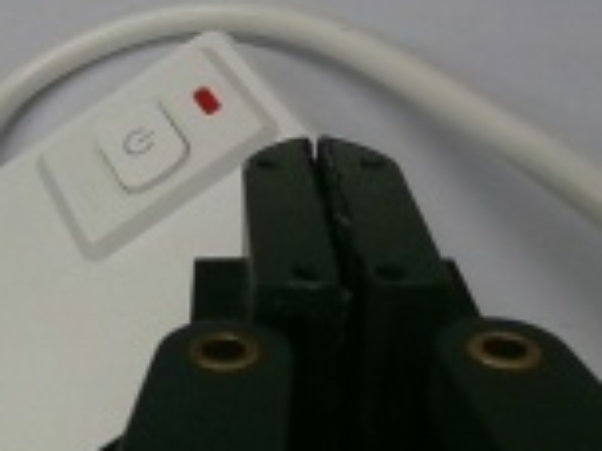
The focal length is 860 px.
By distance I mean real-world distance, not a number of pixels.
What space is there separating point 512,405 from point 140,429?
0.090ft

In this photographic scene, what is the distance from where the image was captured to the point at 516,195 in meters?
0.155

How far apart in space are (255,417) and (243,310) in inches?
0.87

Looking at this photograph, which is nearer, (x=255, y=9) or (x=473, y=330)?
(x=473, y=330)

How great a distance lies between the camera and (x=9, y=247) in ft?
0.481

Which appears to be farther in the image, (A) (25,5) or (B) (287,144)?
(A) (25,5)

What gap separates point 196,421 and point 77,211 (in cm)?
8.9

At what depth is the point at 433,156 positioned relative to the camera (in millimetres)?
164

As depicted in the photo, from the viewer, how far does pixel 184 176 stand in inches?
5.61

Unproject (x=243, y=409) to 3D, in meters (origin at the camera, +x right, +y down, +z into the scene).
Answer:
(-0.004, 0.014, 0.065)

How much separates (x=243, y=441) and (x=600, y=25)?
13.5cm

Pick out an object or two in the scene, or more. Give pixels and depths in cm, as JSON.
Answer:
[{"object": "power button", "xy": [140, 148], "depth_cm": 14.8}]

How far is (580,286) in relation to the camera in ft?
0.474

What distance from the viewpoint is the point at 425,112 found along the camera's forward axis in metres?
0.169

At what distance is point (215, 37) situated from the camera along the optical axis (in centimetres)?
15.9

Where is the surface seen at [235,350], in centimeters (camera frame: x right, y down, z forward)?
(-0.6, 1.0, 7.4)

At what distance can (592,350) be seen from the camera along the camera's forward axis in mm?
139

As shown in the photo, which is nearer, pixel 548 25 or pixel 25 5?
pixel 548 25
